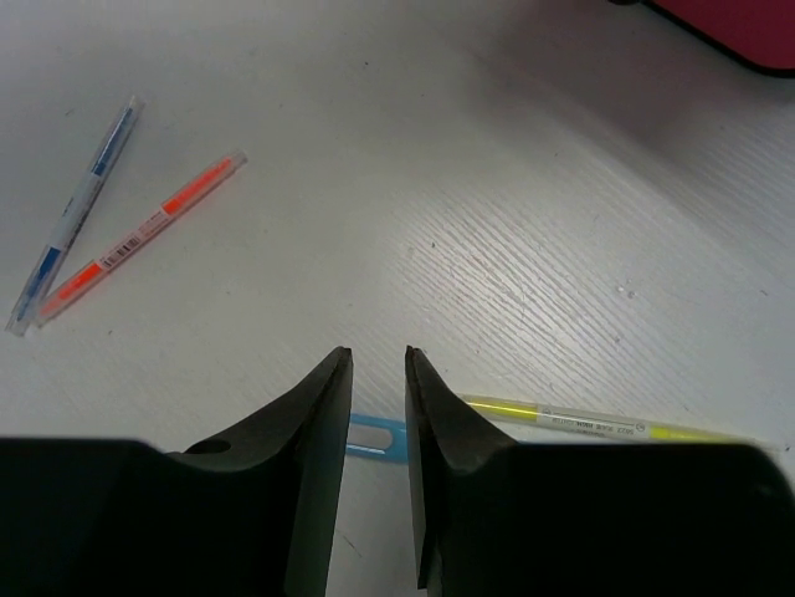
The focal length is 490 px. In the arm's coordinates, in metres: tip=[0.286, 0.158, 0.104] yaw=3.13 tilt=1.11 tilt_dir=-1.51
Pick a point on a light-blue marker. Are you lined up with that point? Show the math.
Light-blue marker: pixel (90, 187)
Spot straight below the gripper: (412, 379)
Offset right in the image: about -0.188 m
Offset up in the image: about 0.111 m
Image right, in the arm's axes = (cos(yaw), sin(yaw)) = (cos(3.13), sin(3.13)) = (-1.000, 0.012)
Image up, in the arm's axes = (-sin(yaw), cos(yaw)) = (-0.012, -1.000)
Move = offset right * image right + offset up * image up = -0.188 * (-1.000, 0.012) + 0.111 * (-0.012, -1.000) = (0.187, -0.113) m
Goal = tip + move = (0.286, 0.158) + (0.187, -0.113) = (0.473, 0.045) m
Distance to move = sqrt(0.187^2 + (-0.113)^2) = 0.218 m
Lined up (within 0.02 m)? 0.218 >= 0.02, so no
